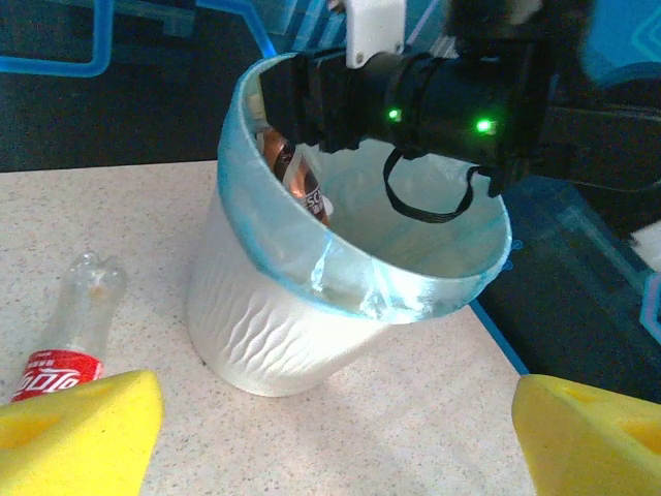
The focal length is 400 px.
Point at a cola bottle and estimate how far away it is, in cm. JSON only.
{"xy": [71, 335], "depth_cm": 36.8}
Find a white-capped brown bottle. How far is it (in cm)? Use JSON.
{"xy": [302, 188], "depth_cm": 36.4}
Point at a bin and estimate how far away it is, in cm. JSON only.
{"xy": [271, 335], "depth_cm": 35.1}
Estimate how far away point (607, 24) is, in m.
0.553
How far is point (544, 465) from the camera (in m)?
0.081
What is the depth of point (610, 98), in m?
0.180
